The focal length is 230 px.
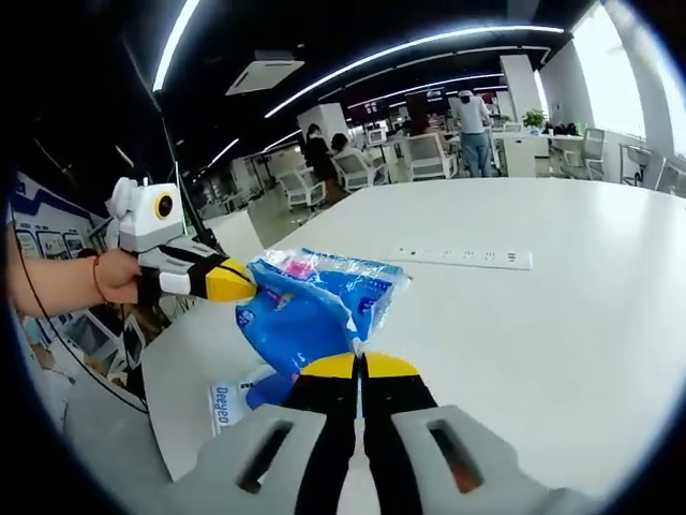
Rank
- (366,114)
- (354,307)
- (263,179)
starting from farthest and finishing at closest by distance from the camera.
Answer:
(263,179), (366,114), (354,307)

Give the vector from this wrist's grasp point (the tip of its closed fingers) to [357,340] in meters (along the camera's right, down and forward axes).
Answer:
(-0.009, -0.009, -0.017)

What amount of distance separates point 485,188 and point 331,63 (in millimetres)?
4156

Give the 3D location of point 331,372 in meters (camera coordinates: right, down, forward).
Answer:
(-0.009, 0.050, 0.083)

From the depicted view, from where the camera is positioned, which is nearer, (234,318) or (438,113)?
(234,318)

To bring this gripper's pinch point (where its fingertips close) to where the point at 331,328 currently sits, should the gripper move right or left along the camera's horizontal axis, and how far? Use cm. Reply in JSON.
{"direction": "left", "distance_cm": 2.4}

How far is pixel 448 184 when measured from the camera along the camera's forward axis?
2.662 feet

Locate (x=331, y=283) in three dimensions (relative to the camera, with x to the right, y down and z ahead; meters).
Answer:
(-0.015, 0.023, 0.154)

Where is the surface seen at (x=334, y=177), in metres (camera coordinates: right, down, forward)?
(-0.284, -1.105, 3.318)

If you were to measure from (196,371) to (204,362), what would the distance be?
0.087 feet

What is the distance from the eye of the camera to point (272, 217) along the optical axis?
175.66 inches

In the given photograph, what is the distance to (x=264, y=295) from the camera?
180mm

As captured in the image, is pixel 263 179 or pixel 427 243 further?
pixel 263 179

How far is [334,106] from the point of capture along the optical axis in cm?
519.8

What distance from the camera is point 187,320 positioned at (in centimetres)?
46.6

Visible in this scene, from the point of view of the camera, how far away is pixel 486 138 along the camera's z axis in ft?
6.580

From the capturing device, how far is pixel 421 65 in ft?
12.561

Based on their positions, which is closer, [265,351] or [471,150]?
[265,351]

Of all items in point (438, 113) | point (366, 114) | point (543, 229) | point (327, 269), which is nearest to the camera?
point (327, 269)

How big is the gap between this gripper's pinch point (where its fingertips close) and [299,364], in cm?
5.1

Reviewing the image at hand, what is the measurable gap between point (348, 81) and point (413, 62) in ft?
5.317

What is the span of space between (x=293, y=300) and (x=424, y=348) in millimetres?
178

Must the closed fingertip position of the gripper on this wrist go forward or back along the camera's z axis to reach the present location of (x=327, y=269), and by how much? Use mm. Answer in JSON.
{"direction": "forward", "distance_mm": 41}

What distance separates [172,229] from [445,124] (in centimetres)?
328.3

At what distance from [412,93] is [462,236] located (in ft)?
10.157

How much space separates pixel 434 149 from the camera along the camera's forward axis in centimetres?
211.6

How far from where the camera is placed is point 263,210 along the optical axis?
4803 mm
